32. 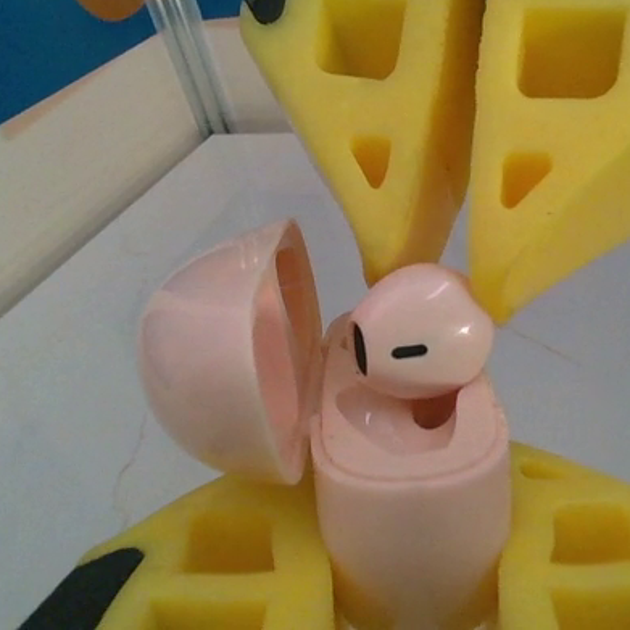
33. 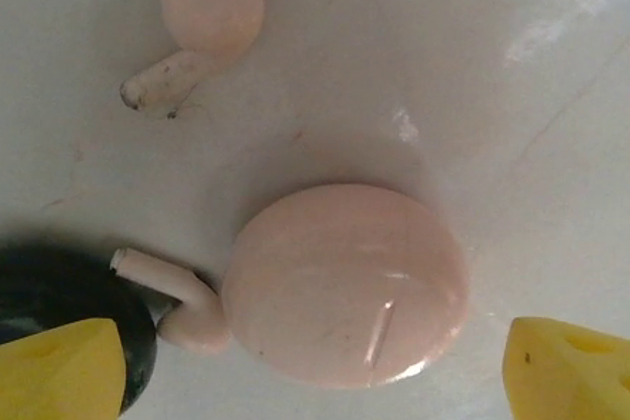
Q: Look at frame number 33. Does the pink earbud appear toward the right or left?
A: left
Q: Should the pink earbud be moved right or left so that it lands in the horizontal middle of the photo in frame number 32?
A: left
